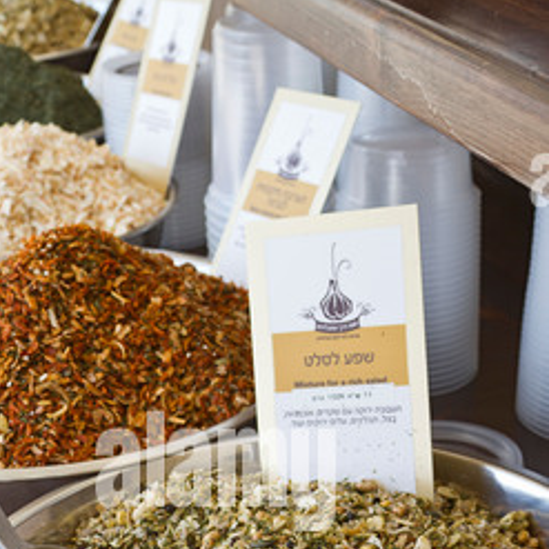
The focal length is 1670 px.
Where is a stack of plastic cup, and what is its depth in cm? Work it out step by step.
Position in the image: (441, 234)
Edges: (396, 127), (472, 378)
Size in the image = √((472 - 396)² + (378 - 127)²) = 262 px
Physical size ≈ 18.7 cm
Distance from the camera = focal length · physical size / size in the image = 1670 · 18.7 / 262 = 119.2 cm
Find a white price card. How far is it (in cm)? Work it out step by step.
Position in the image: (341, 347)
Edges: (327, 214), (354, 481)
Size in the image = √((354 - 327)² + (481 - 214)²) = 268 px
Physical size ≈ 15.4 cm
Distance from the camera = focal length · physical size / size in the image = 1670 · 15.4 / 268 = 96.0 cm
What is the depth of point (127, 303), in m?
1.140
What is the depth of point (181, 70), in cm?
150.2
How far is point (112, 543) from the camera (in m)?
0.991
